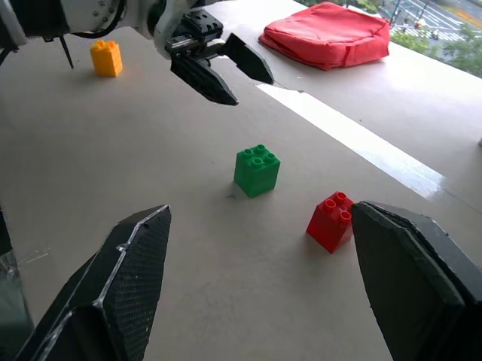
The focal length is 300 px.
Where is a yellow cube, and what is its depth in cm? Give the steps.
Location: (107, 58)
Edge pixels: (92, 59), (121, 57)
Size in the image = sqrt((121 - 92)^2 + (59 - 57)^2) = 29 px
Real size ≈ 4.0 cm
Distance from the camera = focal length * real size / size in the image = 300 * 4.0 / 29 = 41.4 cm
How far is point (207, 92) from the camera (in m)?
0.28
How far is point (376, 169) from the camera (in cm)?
33.4
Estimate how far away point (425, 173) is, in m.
0.34
